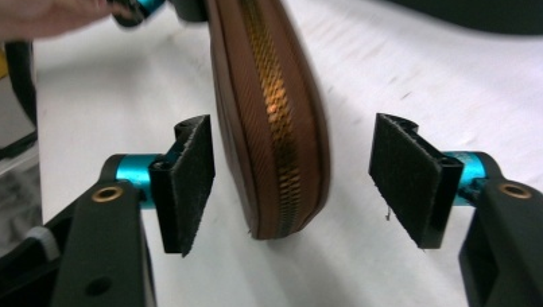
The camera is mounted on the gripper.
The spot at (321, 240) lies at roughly 13 cm from the camera.
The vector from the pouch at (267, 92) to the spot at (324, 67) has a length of 12 cm.
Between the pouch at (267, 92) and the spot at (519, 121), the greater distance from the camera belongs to the spot at (519, 121).
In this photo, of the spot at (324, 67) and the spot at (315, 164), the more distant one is the spot at (324, 67).
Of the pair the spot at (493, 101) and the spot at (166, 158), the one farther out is the spot at (493, 101).
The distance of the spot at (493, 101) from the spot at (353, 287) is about 12 cm.
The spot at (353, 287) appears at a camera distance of 12 cm.
